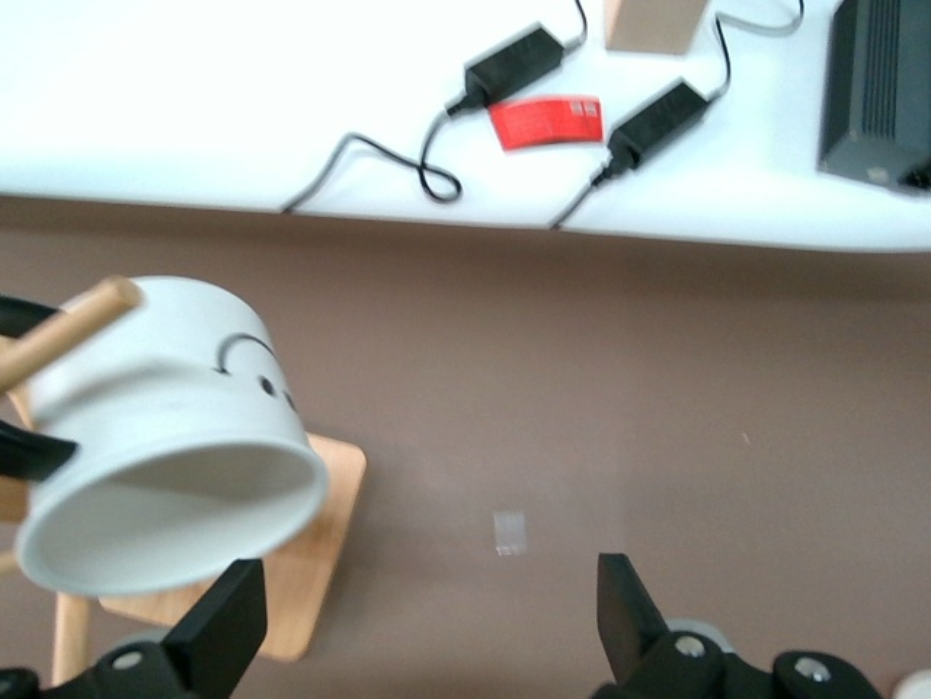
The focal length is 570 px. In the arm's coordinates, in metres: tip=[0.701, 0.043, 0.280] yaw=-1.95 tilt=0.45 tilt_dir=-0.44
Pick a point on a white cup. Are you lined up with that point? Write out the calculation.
White cup: pixel (192, 474)
Spot straight below the gripper: (450, 570)
Gap right in the picture: about -0.103 m
Gap up in the picture: about 0.040 m
Picture right, in the arm's axes = (cos(yaw), sin(yaw)) = (cos(-1.95), sin(-1.95)) = (-0.370, -0.929)
Picture up, in the arm's axes = (-sin(yaw), cos(yaw)) = (0.929, -0.370)
Move = gap right * picture right + gap up * picture up = -0.103 * (-0.370, -0.929) + 0.040 * (0.929, -0.370) = (0.075, 0.081) m
New position = tip + move = (0.701, 0.043) + (0.075, 0.081) = (0.776, 0.124) m
Distance to move = sqrt(0.075^2 + 0.081^2) = 0.110 m
Lined up (within 0.02 m)? 0.110 >= 0.02, so no
